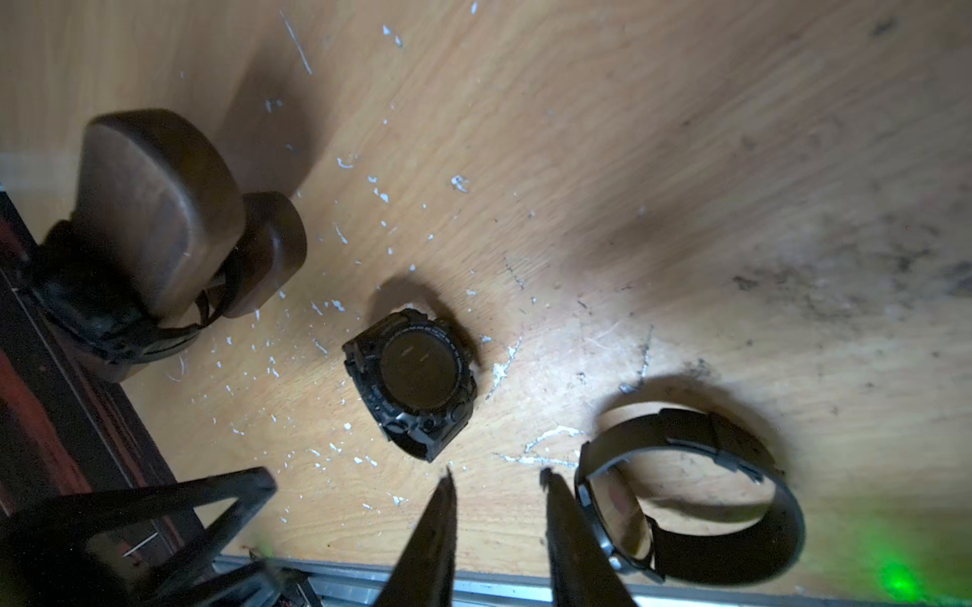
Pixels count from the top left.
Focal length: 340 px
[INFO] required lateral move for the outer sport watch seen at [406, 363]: left
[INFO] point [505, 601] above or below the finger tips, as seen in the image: below
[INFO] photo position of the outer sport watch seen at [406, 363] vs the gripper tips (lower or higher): higher
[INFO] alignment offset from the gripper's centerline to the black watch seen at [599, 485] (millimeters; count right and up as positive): 42, -33
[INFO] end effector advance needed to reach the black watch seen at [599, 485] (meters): 0.028
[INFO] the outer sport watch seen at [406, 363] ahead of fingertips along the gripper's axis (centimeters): 6.2
